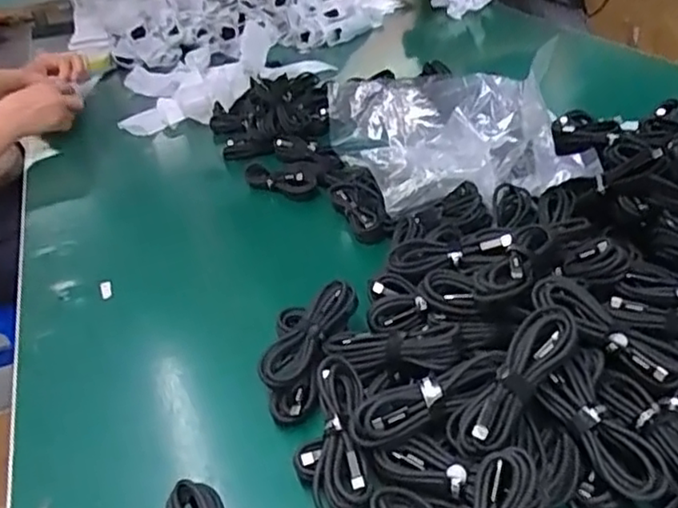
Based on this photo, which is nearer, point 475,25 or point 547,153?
point 547,153

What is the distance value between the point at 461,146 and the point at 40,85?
728mm

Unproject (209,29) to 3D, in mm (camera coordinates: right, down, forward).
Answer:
(-273, -474, 1341)

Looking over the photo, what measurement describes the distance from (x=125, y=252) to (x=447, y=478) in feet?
1.54

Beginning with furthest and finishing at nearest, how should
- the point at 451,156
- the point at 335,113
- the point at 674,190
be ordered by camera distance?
the point at 335,113 > the point at 451,156 > the point at 674,190

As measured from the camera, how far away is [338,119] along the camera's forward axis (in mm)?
765

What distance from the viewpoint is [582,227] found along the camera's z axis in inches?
20.89

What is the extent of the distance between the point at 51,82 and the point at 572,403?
981 millimetres

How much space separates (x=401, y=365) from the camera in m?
0.47

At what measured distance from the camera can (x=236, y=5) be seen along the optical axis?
136.8 cm

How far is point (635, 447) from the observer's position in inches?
15.25

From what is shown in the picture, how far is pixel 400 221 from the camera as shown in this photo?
2.183 ft

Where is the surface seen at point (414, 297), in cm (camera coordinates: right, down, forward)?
(6.1, 3.5, 51.3)

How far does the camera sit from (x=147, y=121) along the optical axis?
1033mm

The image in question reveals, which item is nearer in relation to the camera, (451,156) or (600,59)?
(451,156)

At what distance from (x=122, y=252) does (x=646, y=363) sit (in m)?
0.54

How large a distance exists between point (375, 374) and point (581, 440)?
153mm

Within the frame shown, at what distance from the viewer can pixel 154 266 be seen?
0.68 metres

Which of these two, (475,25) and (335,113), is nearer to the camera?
(335,113)

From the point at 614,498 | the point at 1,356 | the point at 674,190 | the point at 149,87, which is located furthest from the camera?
the point at 1,356

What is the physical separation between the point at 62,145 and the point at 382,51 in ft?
2.33

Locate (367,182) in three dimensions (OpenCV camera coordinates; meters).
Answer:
(0.034, -0.086, 0.764)

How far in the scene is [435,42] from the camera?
5.013 ft
